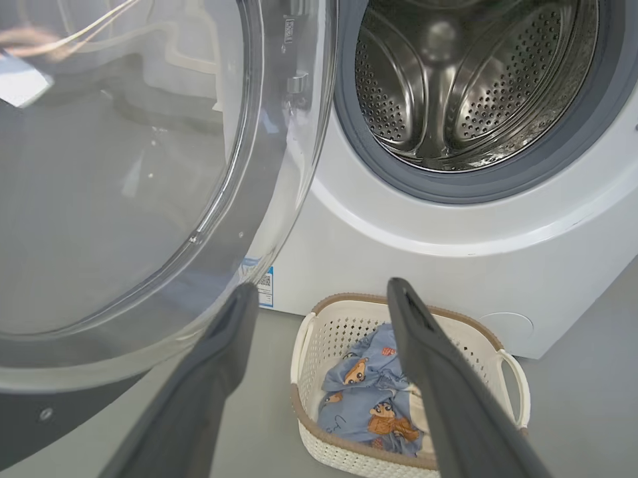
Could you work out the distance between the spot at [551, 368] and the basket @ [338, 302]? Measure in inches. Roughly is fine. 16
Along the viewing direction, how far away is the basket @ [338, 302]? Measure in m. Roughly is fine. 0.48
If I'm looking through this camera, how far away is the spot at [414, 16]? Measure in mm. 492
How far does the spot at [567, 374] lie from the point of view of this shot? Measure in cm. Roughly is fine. 55
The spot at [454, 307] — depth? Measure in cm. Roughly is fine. 50
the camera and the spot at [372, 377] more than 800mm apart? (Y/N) N
